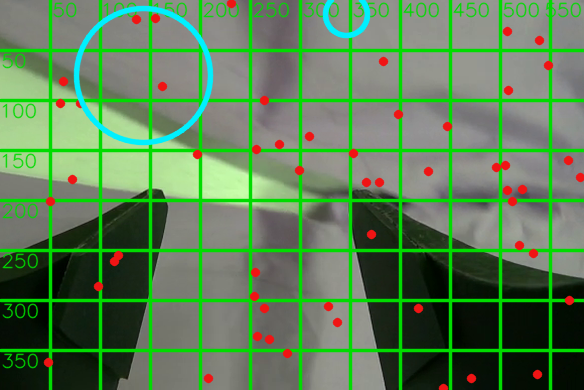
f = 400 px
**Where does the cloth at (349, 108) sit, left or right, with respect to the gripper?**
right

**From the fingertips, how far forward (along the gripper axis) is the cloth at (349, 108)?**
9.3 centimeters

